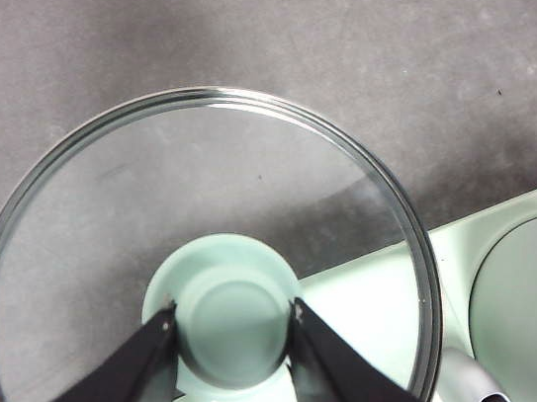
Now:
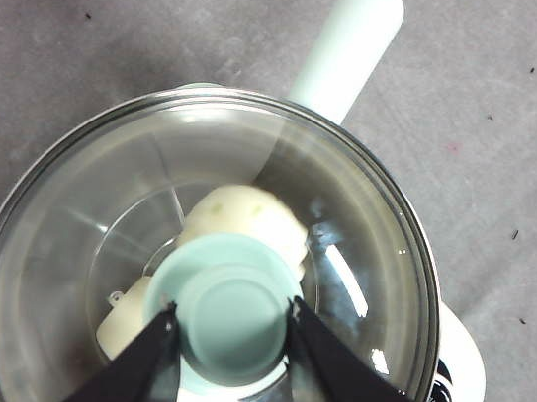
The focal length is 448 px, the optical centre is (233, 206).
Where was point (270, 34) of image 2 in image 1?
out of view
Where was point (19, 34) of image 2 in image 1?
[448, 87]
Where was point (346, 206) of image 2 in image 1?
out of view
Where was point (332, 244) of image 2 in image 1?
out of view
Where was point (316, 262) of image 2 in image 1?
out of view
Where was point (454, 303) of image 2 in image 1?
out of view
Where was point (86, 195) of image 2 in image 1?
out of view
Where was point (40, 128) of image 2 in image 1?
[441, 159]
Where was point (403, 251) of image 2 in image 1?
out of view
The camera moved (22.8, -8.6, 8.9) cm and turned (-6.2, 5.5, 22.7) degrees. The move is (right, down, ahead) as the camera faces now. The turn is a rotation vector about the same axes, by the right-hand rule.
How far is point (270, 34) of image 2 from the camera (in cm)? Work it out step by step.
Same point in image 1: out of view, so can't triangulate
Depth by eye ≈ 31.9 cm
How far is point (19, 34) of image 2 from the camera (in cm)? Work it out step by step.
Same point in image 1: (448, 87)
Lens distortion: small
Without the rotation = (448, 87) rotated by (6.2, -5.5, -22.7) degrees = (335, -28)
Shift in x = 335 − 19 = 316 px
Pixels from centre = 335 − 233 = 102 px
Depth = (focal length × move right − pixels from centre × move ahead) ÷ shift = (448 × 22.8 − 102 × 8.9) ÷ 316 = (10214.4 − 907.8) ÷ 316 = 9306.6 ÷ 316 = 29.5 cm
